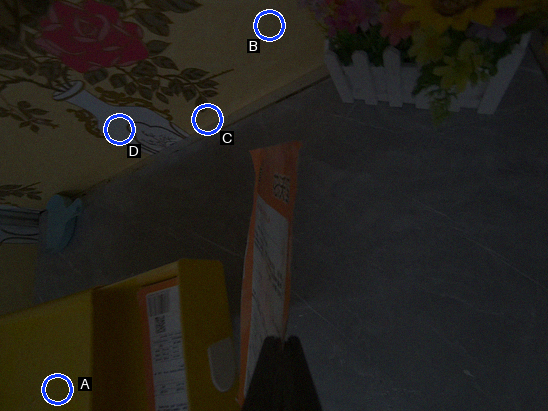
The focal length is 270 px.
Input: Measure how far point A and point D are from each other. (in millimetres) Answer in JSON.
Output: {"answer_mm": 412}
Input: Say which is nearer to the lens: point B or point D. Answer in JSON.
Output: {"answer": "point B"}
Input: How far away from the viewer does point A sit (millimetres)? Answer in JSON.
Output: {"answer_mm": 281}
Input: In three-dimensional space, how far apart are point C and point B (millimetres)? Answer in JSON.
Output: {"answer_mm": 230}
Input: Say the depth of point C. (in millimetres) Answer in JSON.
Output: {"answer_mm": 555}
